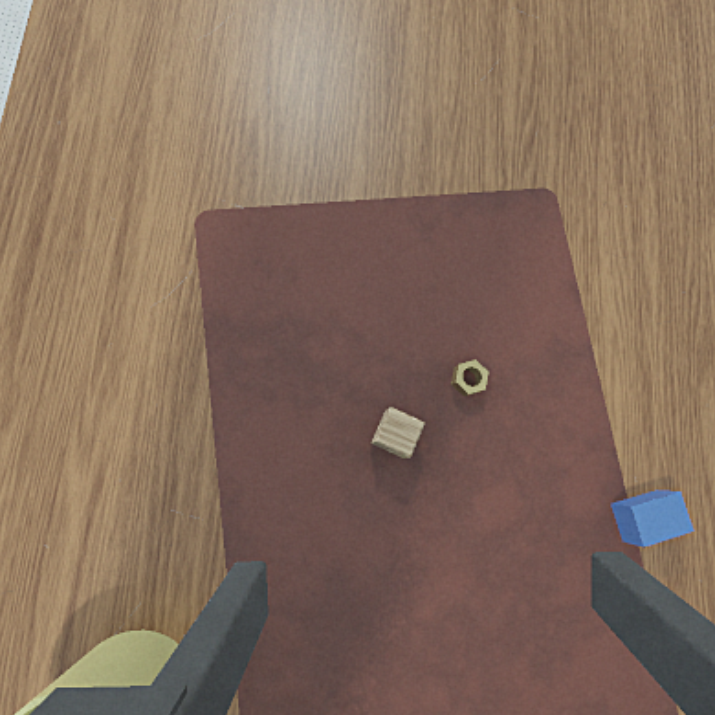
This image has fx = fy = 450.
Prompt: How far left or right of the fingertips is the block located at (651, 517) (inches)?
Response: right 8.1

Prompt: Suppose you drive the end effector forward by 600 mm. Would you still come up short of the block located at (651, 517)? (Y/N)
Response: N.

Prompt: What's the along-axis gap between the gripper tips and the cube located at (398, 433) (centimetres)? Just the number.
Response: 23.9

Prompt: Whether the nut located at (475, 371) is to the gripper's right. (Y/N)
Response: Y.

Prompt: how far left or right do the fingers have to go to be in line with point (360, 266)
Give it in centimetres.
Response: left 2.5

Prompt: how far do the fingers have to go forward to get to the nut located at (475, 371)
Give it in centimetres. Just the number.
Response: 28.1

